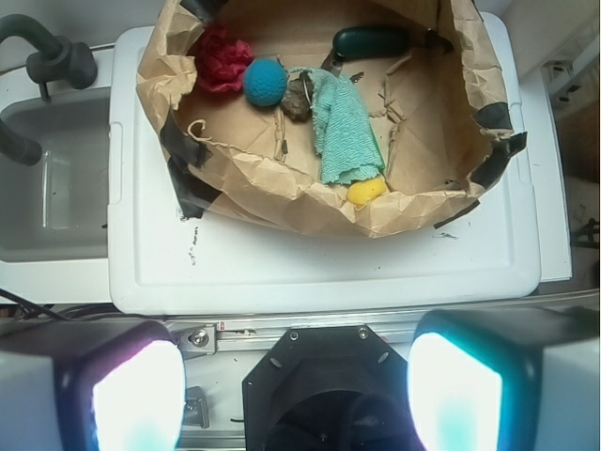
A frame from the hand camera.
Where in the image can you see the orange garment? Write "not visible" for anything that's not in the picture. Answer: not visible
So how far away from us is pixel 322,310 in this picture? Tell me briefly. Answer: Close to 0.285 m.
